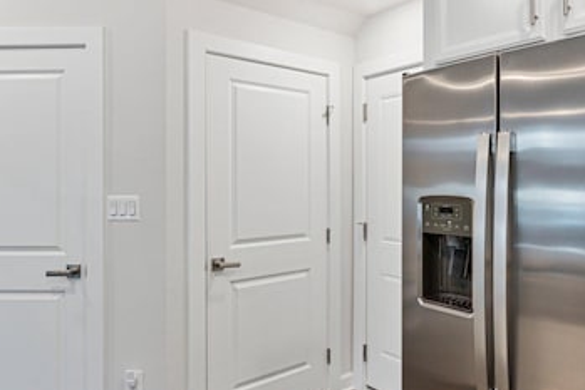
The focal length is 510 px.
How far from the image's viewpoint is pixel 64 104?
99.5 inches

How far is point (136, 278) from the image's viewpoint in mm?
2513

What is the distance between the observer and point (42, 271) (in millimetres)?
2567

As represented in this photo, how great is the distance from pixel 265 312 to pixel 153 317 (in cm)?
62

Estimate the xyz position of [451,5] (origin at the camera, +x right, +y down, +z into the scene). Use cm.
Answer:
(55, -65, 167)

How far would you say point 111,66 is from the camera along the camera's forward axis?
2.50m

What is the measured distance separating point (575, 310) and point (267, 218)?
1868mm

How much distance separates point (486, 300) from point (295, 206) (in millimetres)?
1701

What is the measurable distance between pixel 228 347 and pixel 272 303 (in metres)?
0.33

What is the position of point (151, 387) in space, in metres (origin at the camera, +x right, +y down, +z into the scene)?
(-0.65, 0.90, 2.50)

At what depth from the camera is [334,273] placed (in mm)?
3119

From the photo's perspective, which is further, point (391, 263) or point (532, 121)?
point (391, 263)

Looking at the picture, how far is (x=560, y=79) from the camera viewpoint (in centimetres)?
120

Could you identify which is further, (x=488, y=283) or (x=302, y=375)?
(x=302, y=375)

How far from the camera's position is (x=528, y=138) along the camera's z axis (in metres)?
1.27

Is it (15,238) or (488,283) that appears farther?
(15,238)

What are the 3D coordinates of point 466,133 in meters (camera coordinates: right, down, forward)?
(0.51, -0.18, 1.43)

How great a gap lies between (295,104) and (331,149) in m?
0.35

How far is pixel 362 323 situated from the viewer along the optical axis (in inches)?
124

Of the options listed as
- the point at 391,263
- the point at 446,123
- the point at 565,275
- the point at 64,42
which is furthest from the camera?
the point at 391,263

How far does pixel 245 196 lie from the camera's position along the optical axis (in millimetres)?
2763

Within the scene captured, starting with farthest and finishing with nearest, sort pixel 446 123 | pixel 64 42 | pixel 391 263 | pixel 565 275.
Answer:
pixel 391 263, pixel 64 42, pixel 446 123, pixel 565 275

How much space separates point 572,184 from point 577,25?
1.54 ft
